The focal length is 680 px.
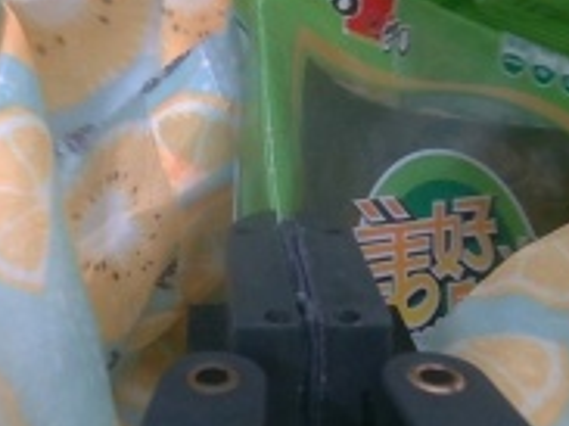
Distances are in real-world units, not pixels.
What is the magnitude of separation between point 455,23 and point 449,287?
0.07 meters

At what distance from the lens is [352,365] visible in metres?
0.08

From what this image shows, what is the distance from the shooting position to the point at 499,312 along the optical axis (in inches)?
5.11

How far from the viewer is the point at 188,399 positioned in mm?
67

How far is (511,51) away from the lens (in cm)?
17.2

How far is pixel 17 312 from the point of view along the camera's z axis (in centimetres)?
10.3

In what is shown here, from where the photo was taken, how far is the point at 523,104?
0.17 meters

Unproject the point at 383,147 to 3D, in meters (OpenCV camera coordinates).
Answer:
(0.021, -0.014, 0.151)

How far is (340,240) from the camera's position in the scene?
103mm

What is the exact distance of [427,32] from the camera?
6.53 inches

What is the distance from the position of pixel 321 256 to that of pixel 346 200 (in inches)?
1.76

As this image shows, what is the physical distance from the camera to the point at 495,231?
0.527ft

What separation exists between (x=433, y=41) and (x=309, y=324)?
0.10 m

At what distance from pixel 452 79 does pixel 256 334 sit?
0.358 ft

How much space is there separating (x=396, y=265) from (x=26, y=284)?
2.92 inches

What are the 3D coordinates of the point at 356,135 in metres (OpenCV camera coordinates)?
(0.015, -0.017, 0.147)

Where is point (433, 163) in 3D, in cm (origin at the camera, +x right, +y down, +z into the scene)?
(3.4, -1.1, 15.8)
